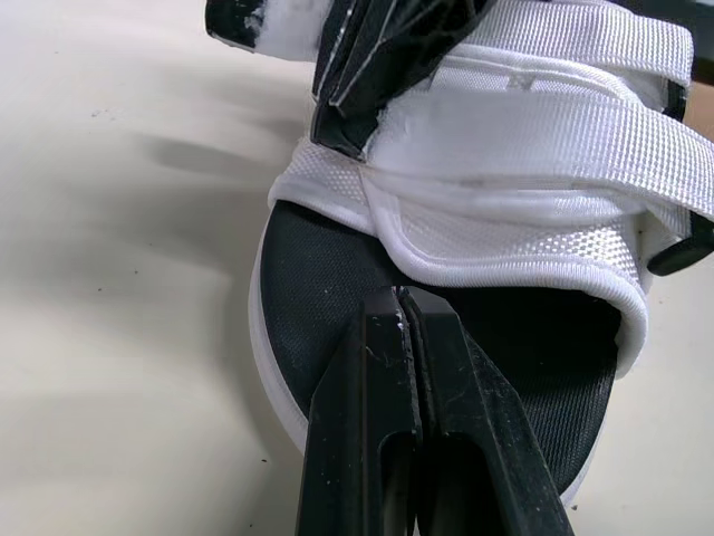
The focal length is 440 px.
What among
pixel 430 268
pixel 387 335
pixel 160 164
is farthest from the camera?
pixel 160 164

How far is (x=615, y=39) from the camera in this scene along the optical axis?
11.4cm

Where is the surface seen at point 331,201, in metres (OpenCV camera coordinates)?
(-0.007, -0.017, 0.114)

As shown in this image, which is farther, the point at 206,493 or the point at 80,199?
the point at 80,199

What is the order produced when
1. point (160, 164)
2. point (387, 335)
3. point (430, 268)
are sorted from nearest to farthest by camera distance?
point (387, 335)
point (430, 268)
point (160, 164)

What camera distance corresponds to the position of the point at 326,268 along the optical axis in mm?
109

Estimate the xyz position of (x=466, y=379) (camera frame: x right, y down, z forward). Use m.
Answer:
(0.015, 0.016, 0.063)

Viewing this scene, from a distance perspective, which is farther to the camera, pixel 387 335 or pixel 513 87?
pixel 513 87

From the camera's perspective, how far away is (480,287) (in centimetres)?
10.5

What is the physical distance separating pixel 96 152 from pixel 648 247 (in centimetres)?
16.2

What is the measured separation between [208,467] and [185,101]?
140mm

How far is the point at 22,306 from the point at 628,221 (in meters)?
0.139

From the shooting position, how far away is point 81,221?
122 millimetres

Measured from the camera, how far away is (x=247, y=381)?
9.7 cm

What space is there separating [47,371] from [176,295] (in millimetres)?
32

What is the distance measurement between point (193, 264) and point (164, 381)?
32 mm

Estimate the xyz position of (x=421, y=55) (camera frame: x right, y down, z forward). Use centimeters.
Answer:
(1.5, -5.2, 10.7)

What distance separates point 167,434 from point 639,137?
11.8cm

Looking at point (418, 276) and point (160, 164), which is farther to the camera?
point (160, 164)

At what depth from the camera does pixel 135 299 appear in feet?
0.359

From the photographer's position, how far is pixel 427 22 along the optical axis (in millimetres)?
99

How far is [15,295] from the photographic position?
10.3 centimetres

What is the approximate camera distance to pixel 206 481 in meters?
0.086
